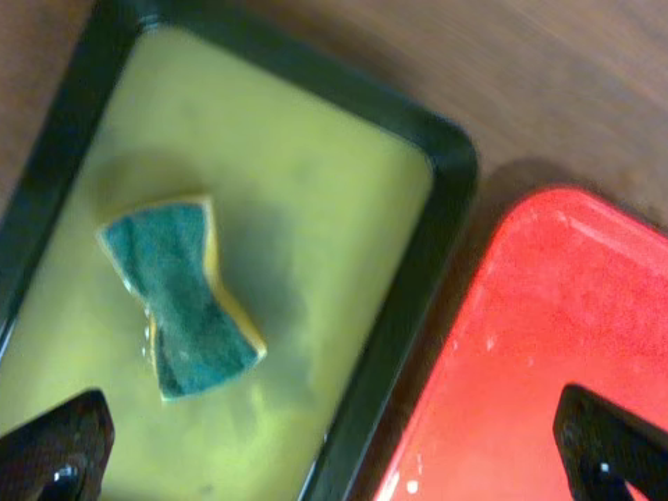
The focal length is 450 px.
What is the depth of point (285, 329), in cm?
25.0
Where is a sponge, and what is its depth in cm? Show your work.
Pixel: (160, 241)
Edges: (149, 206), (220, 383)
Apparent size = √((220 - 149)² + (383 - 206)²) = 191 px
Actual size ≈ 8.9 cm
Depth = focal length · actual size / apparent size = 450 · 8.9 / 191 = 21.0 cm
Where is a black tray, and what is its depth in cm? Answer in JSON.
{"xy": [315, 71], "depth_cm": 22.5}
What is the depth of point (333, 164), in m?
0.248
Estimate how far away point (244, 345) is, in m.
0.222
